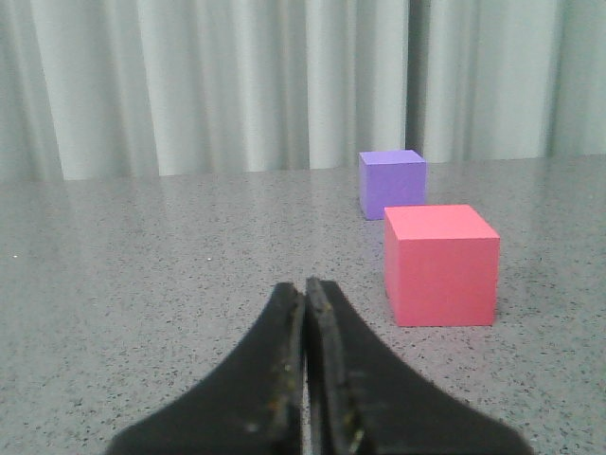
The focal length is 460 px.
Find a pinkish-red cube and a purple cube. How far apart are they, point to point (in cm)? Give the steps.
Pinkish-red cube: at (440, 246), depth ≈ 27.9 cm
Purple cube: at (392, 175), depth ≈ 47.0 cm
Gap across the image ≈ 5.6 cm
Depth gap = 47.0 - 27.9 = 19.1 cm
Total distance = √(gap across the image² + depth gap²) = √(5.6² + 19.1²) = 19.9 cm
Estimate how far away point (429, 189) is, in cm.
58.3
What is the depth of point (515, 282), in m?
0.347
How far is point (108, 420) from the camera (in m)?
0.233
